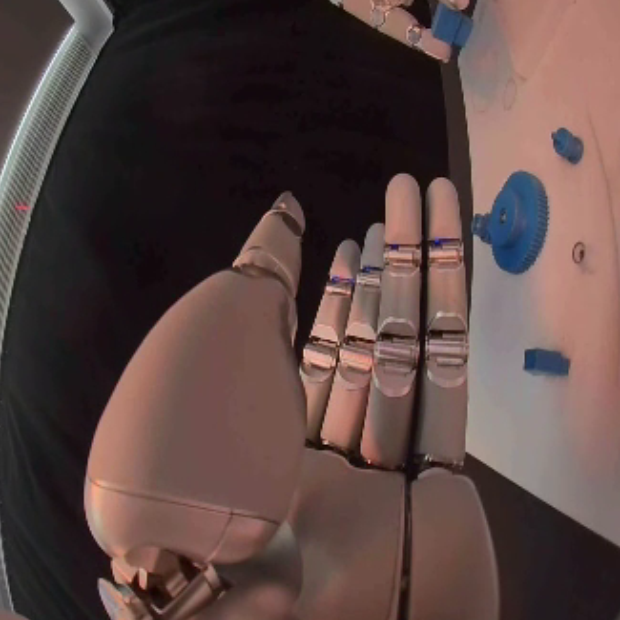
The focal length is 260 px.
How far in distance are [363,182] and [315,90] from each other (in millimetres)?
270

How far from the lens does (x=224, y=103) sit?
654 millimetres

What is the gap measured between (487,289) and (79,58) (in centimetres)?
177.2

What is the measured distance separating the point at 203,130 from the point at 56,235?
699 mm

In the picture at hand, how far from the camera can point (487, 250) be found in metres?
0.215

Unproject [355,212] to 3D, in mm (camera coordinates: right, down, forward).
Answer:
(108, -178, 583)

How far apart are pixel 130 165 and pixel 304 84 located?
59.4cm

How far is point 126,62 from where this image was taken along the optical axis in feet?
2.467

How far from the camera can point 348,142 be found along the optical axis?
605mm

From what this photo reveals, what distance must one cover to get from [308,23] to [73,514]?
1.586 m

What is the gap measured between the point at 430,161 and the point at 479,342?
0.516 m

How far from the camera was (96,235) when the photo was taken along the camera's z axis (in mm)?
651

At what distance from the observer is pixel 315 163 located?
0.606m

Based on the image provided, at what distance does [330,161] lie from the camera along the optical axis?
1.978ft

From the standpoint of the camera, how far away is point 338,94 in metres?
0.623

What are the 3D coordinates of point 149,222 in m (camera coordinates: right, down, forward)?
(-0.454, -0.202, 0.634)

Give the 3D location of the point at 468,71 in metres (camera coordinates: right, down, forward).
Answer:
(0.213, -0.235, 0.248)

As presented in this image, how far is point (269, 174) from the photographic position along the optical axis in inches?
24.16
